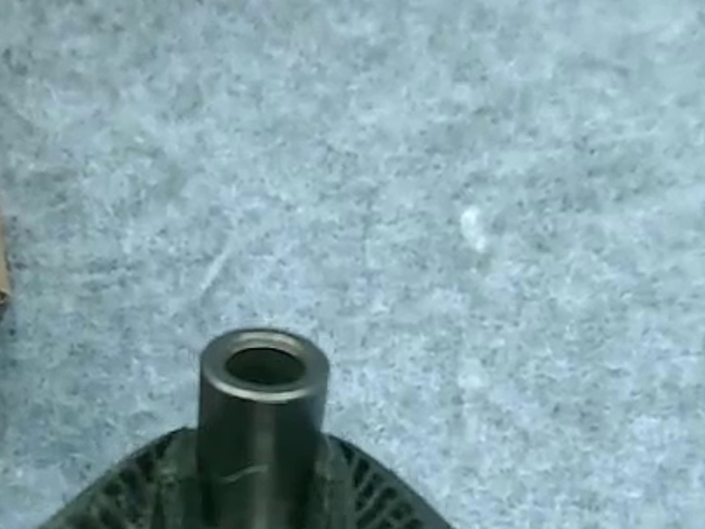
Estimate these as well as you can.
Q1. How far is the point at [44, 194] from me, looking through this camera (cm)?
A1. 17.1 centimetres or so.

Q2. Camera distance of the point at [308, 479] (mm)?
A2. Approximately 112 millimetres.

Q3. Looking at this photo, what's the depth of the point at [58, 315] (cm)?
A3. That's 16.6 centimetres.

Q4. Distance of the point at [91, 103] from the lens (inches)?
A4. 6.8 inches or so.

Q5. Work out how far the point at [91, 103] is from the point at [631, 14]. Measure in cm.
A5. About 11.8 centimetres.

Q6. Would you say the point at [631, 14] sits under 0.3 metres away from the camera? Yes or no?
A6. Yes.

